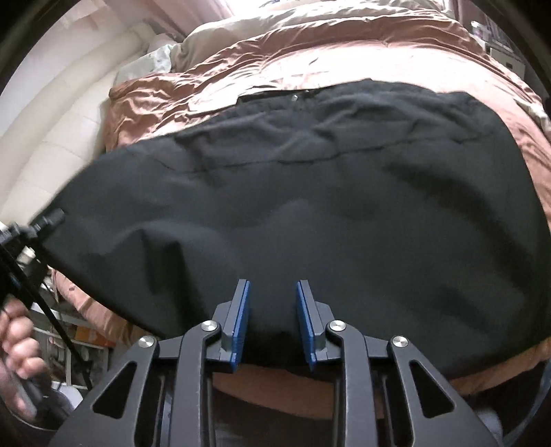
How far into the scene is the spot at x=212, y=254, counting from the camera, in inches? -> 5.6 inches
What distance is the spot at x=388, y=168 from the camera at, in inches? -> 5.9 inches
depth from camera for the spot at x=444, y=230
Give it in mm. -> 114 millimeters
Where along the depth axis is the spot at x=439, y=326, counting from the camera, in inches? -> 3.6 inches
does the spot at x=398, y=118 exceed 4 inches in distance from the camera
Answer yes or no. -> yes
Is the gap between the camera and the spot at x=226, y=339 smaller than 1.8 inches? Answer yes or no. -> no
